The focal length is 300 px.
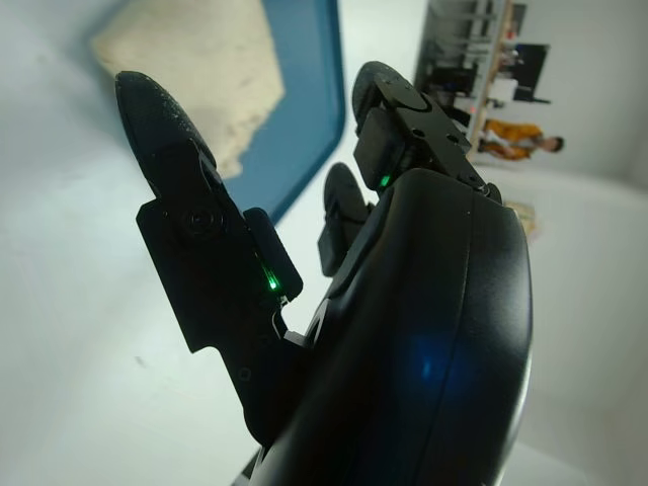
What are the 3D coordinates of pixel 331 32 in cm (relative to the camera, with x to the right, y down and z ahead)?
(1.9, -21.3, 31.5)

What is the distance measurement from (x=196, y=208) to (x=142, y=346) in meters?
0.208

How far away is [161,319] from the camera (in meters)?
0.239

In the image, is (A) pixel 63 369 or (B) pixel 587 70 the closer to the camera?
(A) pixel 63 369

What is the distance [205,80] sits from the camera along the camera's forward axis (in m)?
0.181

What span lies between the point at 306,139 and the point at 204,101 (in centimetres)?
15.8

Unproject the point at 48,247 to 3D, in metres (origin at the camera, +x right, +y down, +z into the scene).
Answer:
(-0.141, 0.005, 0.160)

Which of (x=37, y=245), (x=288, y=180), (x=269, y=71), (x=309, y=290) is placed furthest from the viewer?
(x=309, y=290)

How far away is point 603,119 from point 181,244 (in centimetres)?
488.2

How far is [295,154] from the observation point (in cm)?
32.0

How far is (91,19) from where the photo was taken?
5.79 inches

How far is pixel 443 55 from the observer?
3.609 meters

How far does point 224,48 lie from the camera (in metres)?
0.186

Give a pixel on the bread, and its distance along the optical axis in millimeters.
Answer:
(197,61), 173 millimeters

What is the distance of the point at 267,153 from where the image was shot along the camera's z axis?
0.281 metres

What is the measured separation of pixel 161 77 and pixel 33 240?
0.106 m

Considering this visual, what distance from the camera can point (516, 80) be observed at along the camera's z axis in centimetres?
343.7

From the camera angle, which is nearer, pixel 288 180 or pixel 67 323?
pixel 67 323
